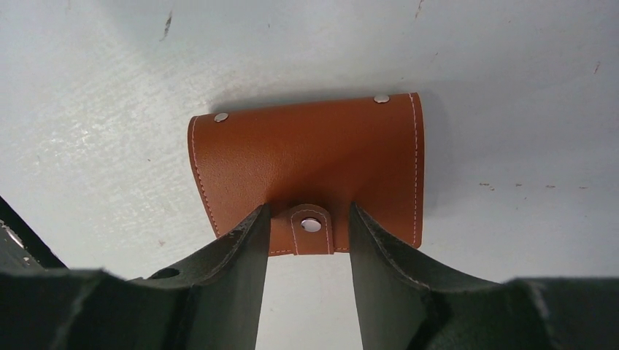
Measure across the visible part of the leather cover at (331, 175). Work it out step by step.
True size: about 10.2 cm
Opposite edges: (198, 186), (423, 169)
Size in pixels = sqrt((423 - 198)^2 + (186 - 169)^2) = 226 px
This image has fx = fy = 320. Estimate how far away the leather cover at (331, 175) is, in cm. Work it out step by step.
Depth = focal length * true size / size in pixels = 320 * 10.2 / 226 = 14.4 cm
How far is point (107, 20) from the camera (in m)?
0.147
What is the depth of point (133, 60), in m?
0.154
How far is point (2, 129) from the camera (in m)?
0.181
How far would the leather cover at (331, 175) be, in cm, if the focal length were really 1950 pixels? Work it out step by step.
Depth = focal length * true size / size in pixels = 1950 * 10.2 / 226 = 88.0 cm
